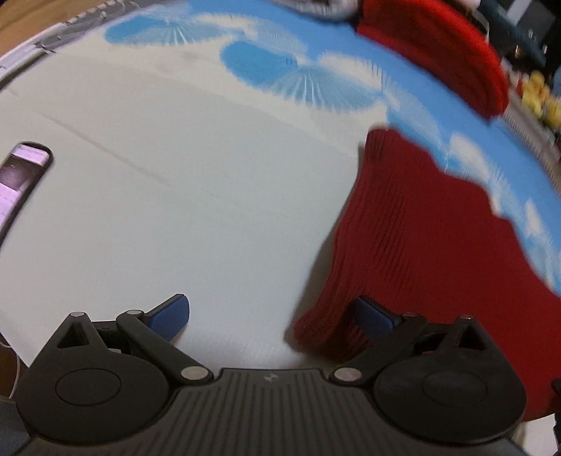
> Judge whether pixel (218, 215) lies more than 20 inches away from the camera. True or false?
false
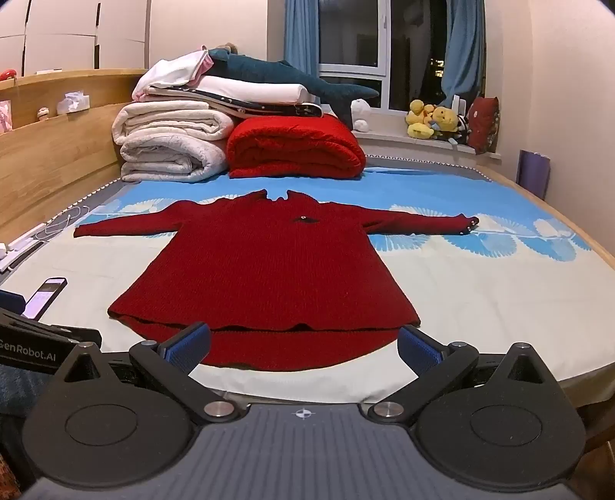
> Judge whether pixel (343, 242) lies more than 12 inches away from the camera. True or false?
true
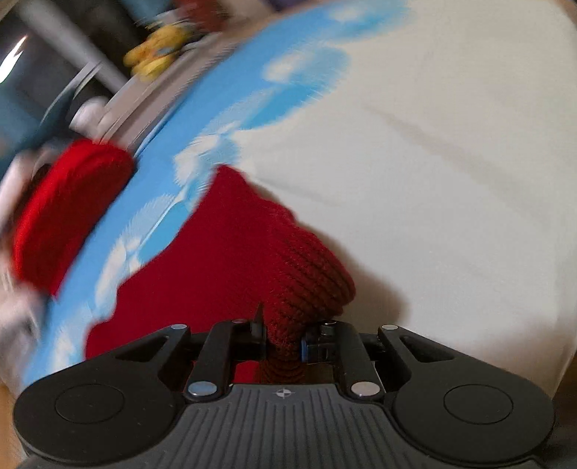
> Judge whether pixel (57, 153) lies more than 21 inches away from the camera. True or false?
true
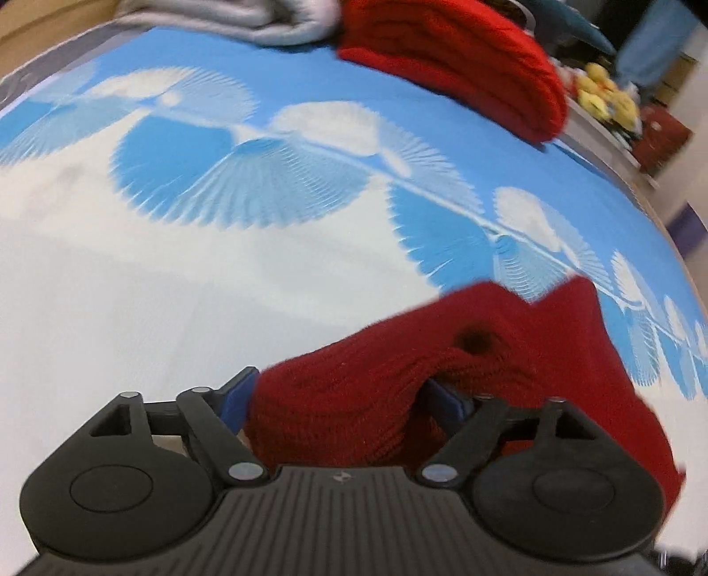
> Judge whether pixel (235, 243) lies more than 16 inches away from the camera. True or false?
false
